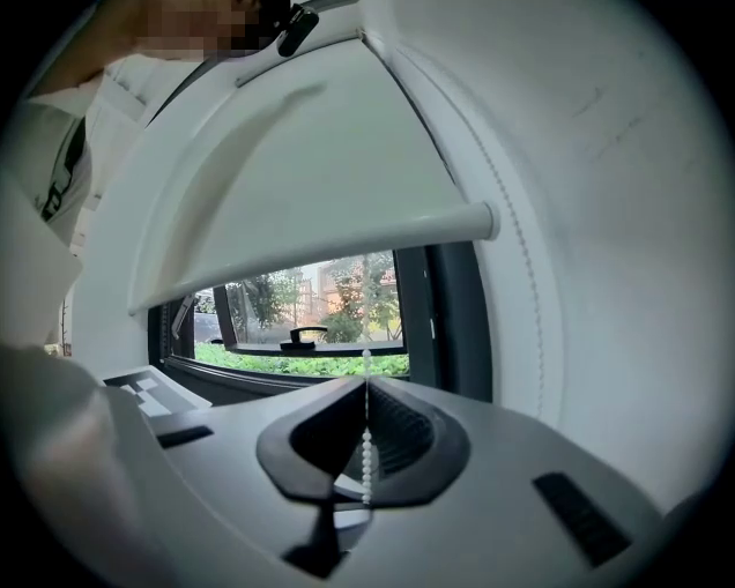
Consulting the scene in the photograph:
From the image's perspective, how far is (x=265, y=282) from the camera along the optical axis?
0.53m

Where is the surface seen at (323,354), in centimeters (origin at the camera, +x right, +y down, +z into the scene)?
(-12.6, 17.1, 47.5)

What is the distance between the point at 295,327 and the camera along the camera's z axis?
50.0 centimetres

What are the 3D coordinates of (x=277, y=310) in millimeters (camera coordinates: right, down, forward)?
(-282, 52, 514)

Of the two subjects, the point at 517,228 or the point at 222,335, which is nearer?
the point at 517,228

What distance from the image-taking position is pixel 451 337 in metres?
0.17

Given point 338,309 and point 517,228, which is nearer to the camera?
point 517,228

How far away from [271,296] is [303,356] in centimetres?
21.8

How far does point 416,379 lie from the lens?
18.7 centimetres

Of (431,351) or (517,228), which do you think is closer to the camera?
(517,228)

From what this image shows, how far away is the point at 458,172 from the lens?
0.16 metres

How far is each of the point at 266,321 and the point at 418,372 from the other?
517mm

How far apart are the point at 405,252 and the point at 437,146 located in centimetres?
16.1

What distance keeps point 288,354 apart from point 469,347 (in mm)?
501

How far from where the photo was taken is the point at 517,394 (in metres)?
0.10

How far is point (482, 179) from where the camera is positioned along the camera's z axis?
0.394ft

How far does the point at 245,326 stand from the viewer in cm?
54.6

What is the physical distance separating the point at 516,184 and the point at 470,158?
0.07 meters

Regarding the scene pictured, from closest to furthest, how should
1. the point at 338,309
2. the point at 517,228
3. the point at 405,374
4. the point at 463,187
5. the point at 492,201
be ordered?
the point at 517,228, the point at 492,201, the point at 463,187, the point at 405,374, the point at 338,309

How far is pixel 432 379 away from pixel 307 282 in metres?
0.42

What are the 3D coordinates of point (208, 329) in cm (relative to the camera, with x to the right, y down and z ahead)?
(-335.7, 77.4, 290.5)

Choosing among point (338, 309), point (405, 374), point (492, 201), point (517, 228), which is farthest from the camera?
point (338, 309)

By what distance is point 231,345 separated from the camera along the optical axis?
0.55 metres
